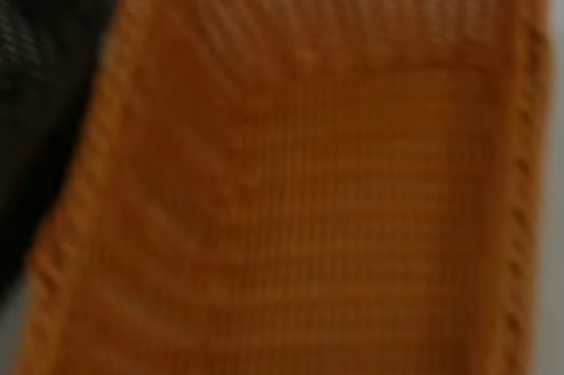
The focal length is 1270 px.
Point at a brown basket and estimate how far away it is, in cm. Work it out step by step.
Position in the image: (284, 258)
Edge pixels: (77, 158), (536, 200)
Size in the image = √((536 − 77)² + (200 − 158)²) = 461 px
True size ≈ 20.0 cm
Distance = focal length × true size ÷ size in the image = 1270 × 20.0 ÷ 461 = 55.1 cm
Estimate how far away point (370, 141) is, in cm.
62.6
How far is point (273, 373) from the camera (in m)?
0.562
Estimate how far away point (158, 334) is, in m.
0.560
